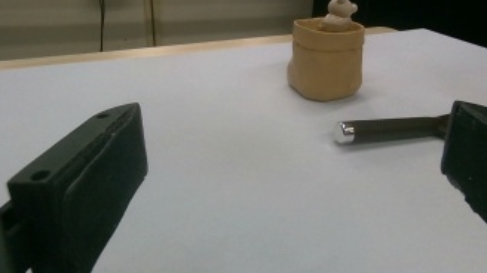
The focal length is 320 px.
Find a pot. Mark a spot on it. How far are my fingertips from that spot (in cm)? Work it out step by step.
Where the fingertips would meet: at (289, 116), depth ≈ 11.4 cm
Pot: at (327, 58), depth ≈ 32.7 cm
Forward = object depth - fingertip depth = 32.7 - 11.4 = 21.3 cm
Right of the fingertips ≈ 5.7 cm
Down from the fingertips ≈ -4.5 cm
Distance = √(forward² + right² + down²) = √(21.3² + 5.7² + (-4.5)²) = 22.5 cm
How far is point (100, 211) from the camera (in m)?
0.068
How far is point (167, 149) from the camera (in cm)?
25.8
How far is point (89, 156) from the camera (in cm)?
6.5
